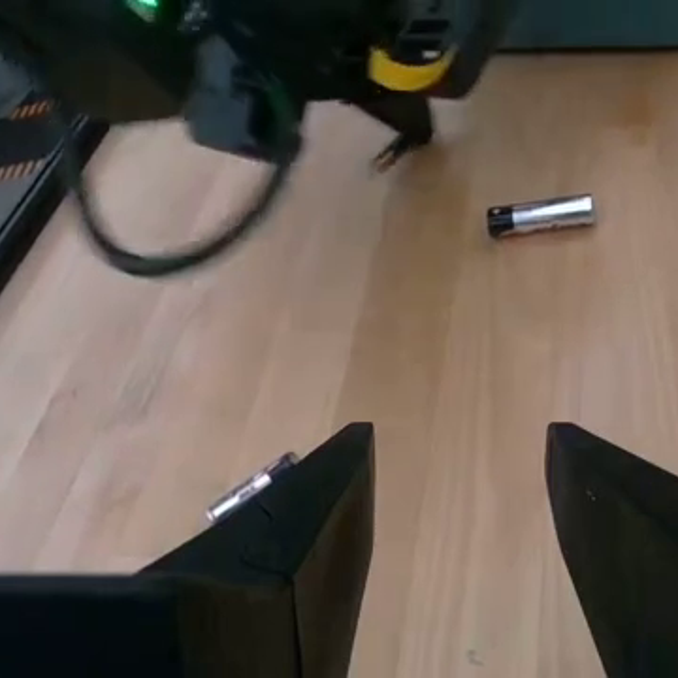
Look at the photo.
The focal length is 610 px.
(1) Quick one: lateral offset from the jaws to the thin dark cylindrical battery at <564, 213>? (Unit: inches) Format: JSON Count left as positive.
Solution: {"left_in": -2.2}
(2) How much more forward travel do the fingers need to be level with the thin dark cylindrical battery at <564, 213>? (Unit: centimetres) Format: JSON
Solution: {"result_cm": 18.6}
